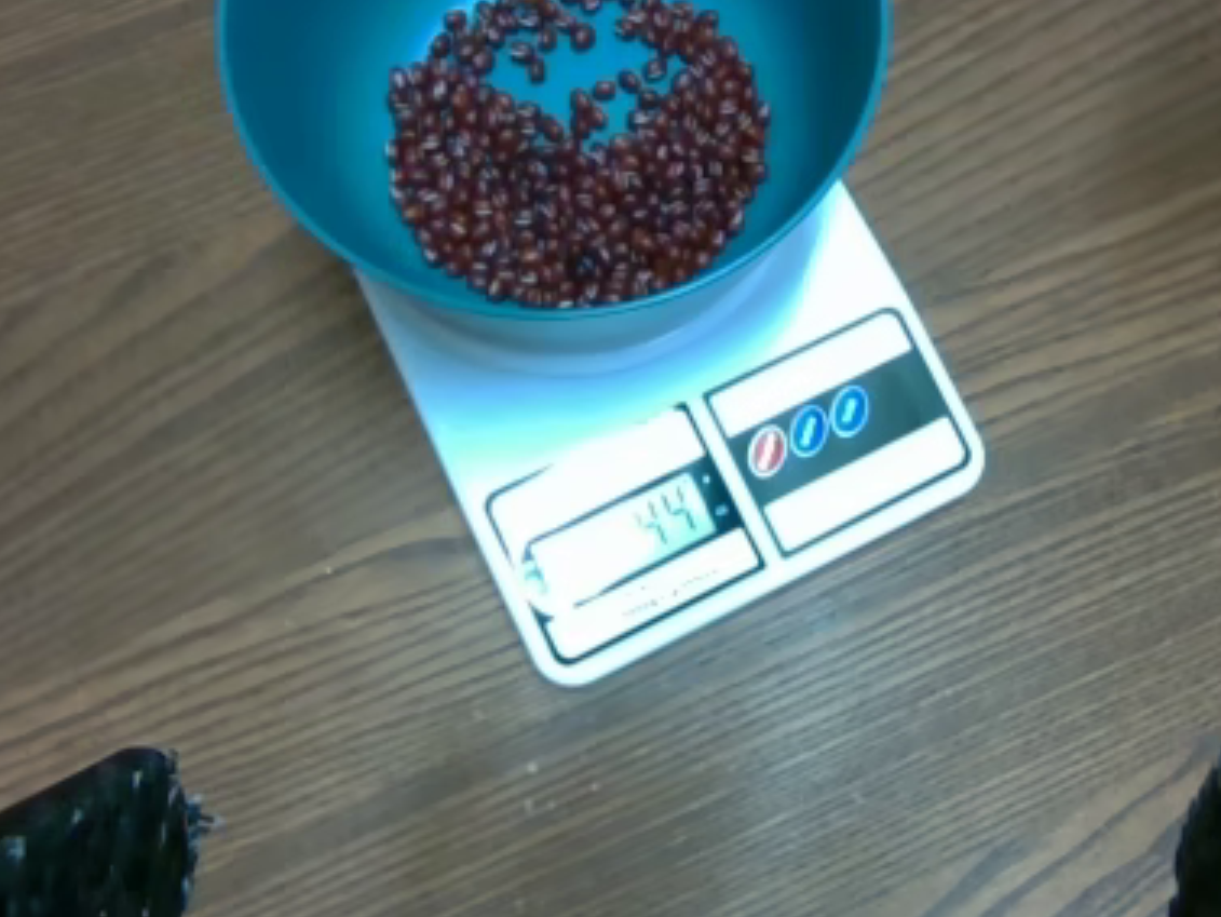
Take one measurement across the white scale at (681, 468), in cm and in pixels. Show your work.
Physical size ≈ 15.2 cm
Edges: (454, 491), (902, 288)
Apparent size = √((902 − 454)² + (491 − 288)²) = 492 px
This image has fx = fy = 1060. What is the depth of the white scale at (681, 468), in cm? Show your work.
Depth = focal length × physical size / apparent size = 1060 × 15.2 / 492 = 32.7 cm
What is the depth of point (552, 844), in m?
0.310
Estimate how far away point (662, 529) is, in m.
0.316
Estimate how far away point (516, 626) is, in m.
0.308
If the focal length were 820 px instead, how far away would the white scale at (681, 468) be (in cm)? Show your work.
Depth = focal length × physical size / apparent size = 820 × 15.2 / 492 = 25.3 cm
